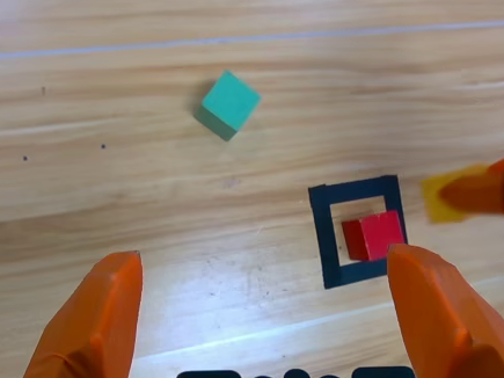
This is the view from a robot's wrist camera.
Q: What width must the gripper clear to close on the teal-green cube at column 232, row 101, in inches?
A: 1.5 in
